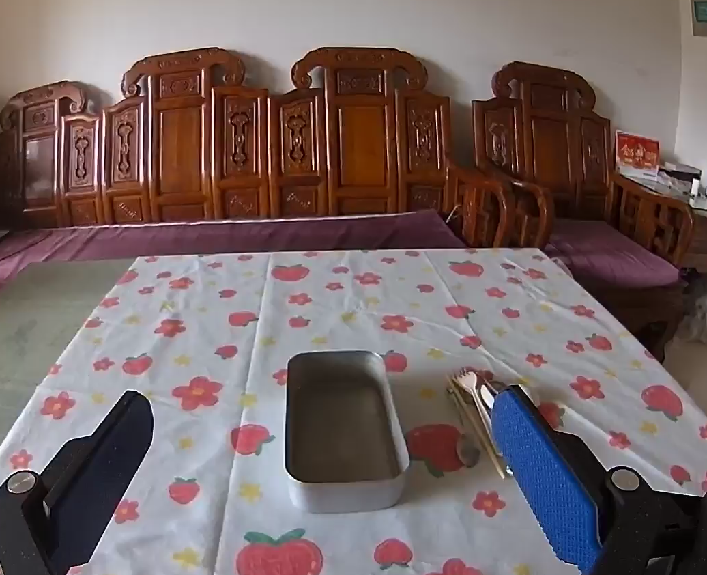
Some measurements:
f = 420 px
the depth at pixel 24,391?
48.0 centimetres.
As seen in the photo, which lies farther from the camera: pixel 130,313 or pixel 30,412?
Pixel 130,313.
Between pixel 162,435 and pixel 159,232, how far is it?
111.8 centimetres.
